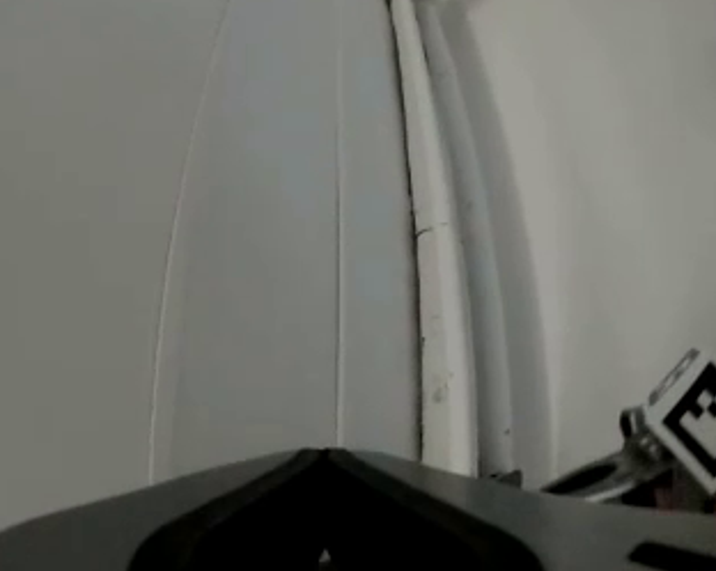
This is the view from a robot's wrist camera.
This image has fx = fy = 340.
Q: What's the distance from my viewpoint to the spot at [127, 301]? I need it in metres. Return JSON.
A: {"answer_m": 0.346}
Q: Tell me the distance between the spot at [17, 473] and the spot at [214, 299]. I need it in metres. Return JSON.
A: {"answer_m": 0.306}
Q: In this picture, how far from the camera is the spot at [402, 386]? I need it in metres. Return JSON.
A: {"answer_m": 0.689}
